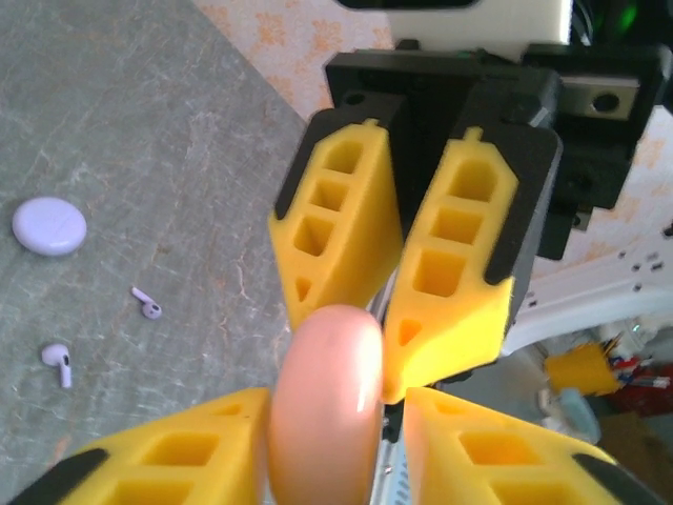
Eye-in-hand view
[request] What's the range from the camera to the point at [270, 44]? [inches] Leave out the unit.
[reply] 26.1
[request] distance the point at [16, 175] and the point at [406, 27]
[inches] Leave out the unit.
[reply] 13.9
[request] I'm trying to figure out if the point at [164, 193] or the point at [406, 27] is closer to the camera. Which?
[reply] point at [406, 27]
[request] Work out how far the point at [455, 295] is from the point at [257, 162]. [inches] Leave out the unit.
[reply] 19.3
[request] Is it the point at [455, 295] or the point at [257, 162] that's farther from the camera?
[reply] point at [257, 162]
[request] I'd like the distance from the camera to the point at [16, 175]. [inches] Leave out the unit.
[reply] 13.3
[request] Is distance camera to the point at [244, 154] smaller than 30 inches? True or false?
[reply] true
